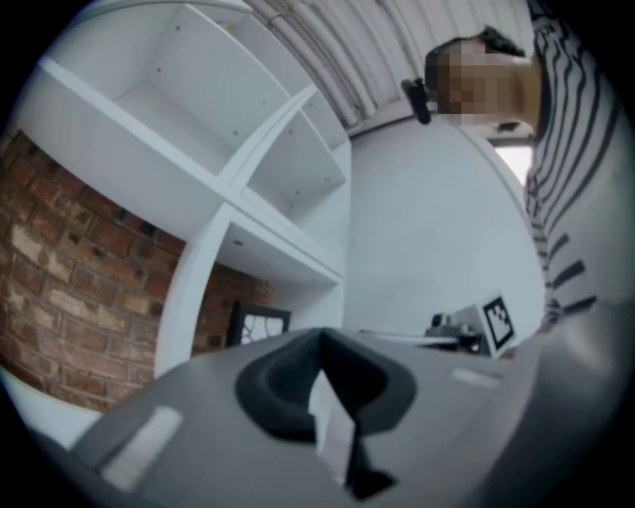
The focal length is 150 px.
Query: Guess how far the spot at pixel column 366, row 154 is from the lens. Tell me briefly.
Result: The camera is separated from the spot at pixel column 366, row 154 by 50.1 inches.
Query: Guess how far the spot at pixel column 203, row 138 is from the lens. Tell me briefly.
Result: The camera is separated from the spot at pixel column 203, row 138 by 12.9 inches.
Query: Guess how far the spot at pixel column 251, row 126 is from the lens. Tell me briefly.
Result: The camera is separated from the spot at pixel column 251, row 126 by 13.1 inches.
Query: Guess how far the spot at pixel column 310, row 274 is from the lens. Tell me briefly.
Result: The camera is separated from the spot at pixel column 310, row 274 by 11.2 inches.
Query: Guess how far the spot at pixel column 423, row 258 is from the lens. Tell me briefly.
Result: The camera is separated from the spot at pixel column 423, row 258 by 26.9 inches.
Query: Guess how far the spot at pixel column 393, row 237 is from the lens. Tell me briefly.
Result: The camera is separated from the spot at pixel column 393, row 237 by 32.2 inches.
